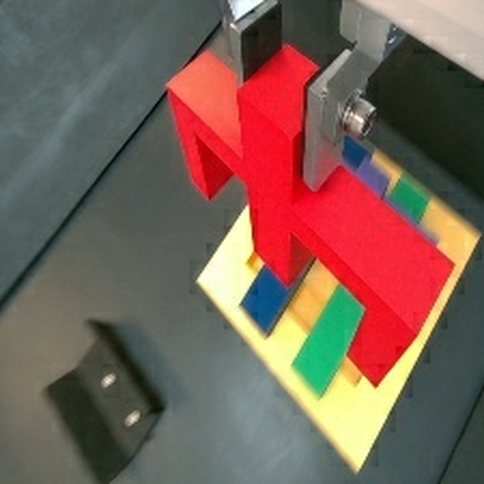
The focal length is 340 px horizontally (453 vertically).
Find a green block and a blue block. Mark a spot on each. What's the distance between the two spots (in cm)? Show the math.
Green block: pixel (323, 351), depth ~ 33.5 cm
Blue block: pixel (267, 300), depth ~ 35.6 cm
Offset in the image plane ~ 6.6 cm
Depth offset = 35.6 - 33.5 = 2.1 cm
Straight-line distance = sqrt(offset in the image plane**2 + depth offset**2) = sqrt(6.6**2 + 2.1**2) = 6.9 cm
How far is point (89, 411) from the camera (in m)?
0.41
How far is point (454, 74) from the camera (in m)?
0.35
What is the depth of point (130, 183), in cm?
51.2
